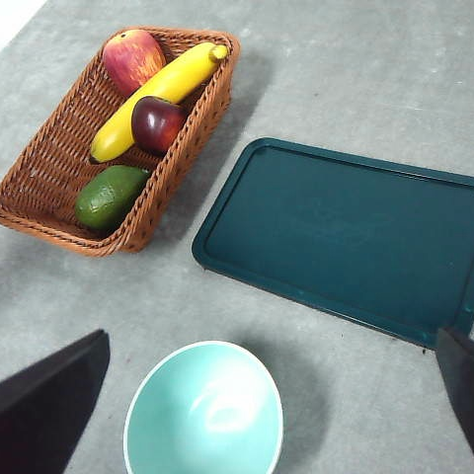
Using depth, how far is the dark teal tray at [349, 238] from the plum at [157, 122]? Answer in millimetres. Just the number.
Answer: 231
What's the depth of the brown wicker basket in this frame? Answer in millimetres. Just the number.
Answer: 506
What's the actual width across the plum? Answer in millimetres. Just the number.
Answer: 51
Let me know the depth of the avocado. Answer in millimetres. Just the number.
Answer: 443
